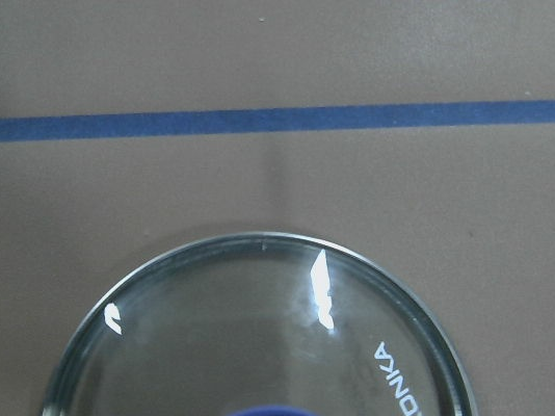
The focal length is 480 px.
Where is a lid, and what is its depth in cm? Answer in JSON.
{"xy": [236, 322], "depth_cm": 19.8}
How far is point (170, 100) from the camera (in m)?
0.203
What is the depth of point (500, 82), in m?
0.207
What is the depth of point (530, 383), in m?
0.204
